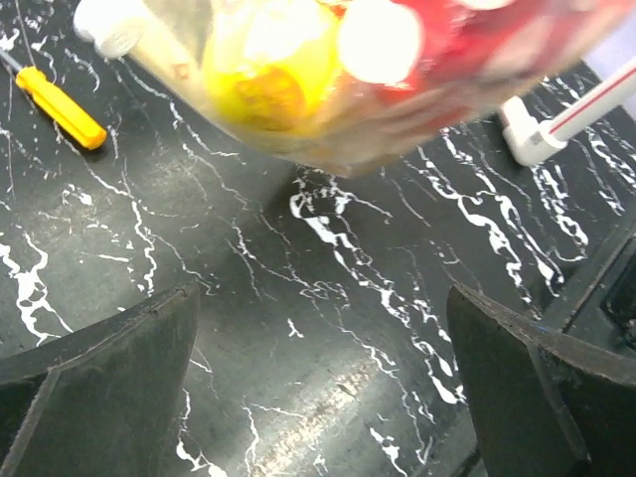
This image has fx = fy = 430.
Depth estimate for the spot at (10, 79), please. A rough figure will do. 12 inches
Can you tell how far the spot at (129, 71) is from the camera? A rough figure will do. 13 inches
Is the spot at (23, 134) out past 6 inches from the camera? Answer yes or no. Yes
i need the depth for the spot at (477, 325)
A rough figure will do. 5 inches
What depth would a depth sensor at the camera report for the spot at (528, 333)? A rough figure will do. 4 inches
